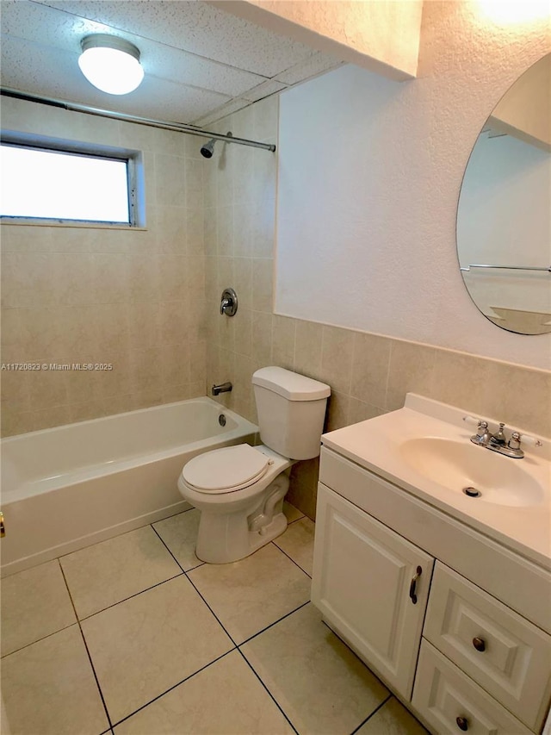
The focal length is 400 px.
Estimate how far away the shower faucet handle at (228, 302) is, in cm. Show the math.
Edges: (229, 288), (228, 317)
Actual span ≈ 18.6 cm
Apparent span = sqrt((229 - 228)^2 + (317 - 288)^2) = 29 px
Depth = focal length * actual span / apparent span = 400 * 18.6 / 29 = 256.6 cm
